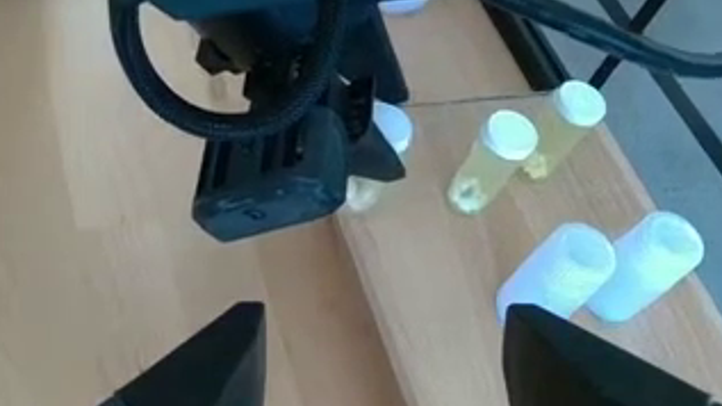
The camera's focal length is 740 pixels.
how far away is the small white cylindrical bottle seen at 661,247 from the camera in this shot
Answer in cm. Answer: 34.8cm
Report the depth value at the white ribbed cap seen at 509,133. Answer in cm. Answer: 36.5cm
What's the minimum gripper opening that fits around the small white cylindrical bottle seen at 661,247? Answer in cm. Answer: 3.3cm
What's your best estimate of how long the small white cylindrical bottle seen at 661,247 is? Answer in cm. Answer: 6.5cm
